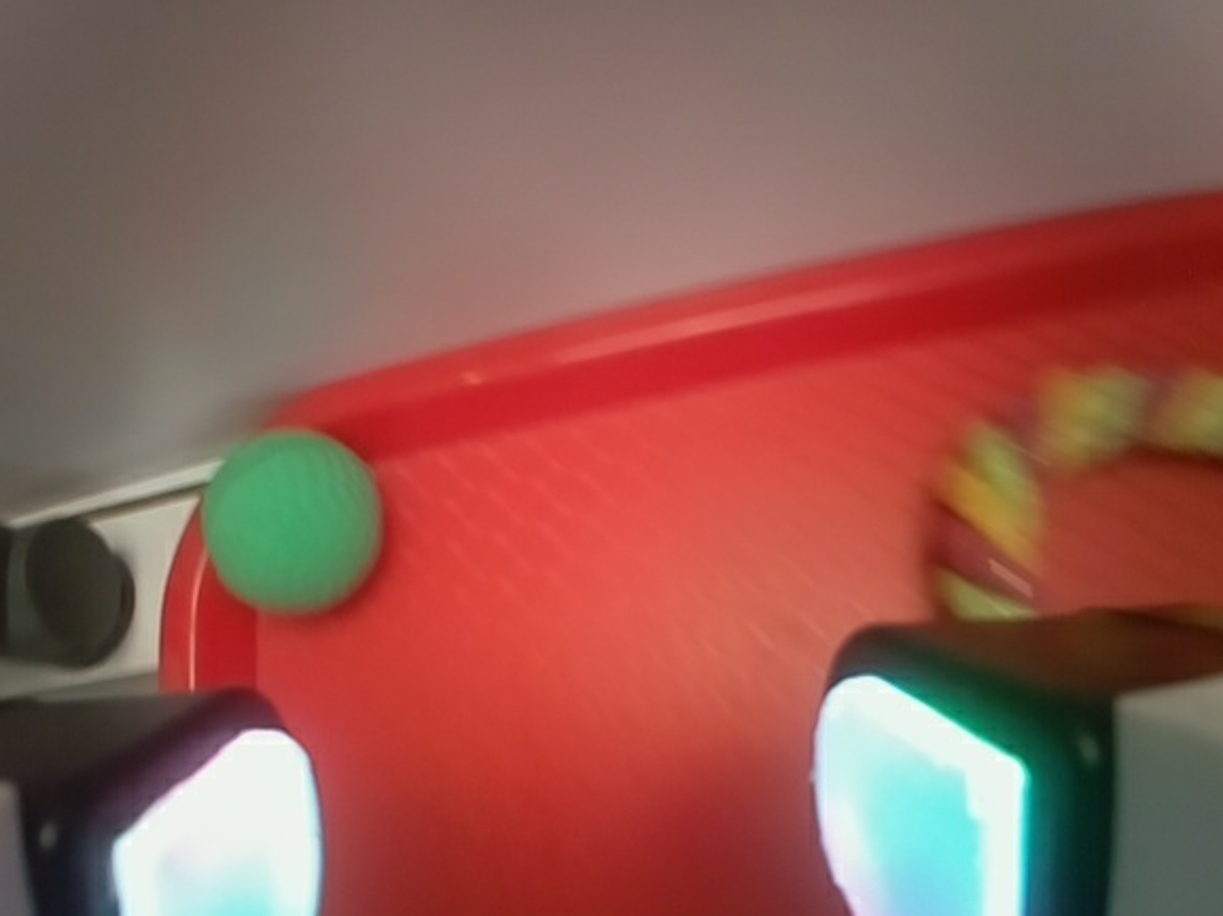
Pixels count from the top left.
<question>Find the true width of the green ball.
Options: 0.039 m | 0.075 m</question>
<answer>0.039 m</answer>
<question>How far is the green ball from me, looking through this camera?
Options: 0.147 m | 0.091 m</question>
<answer>0.147 m</answer>
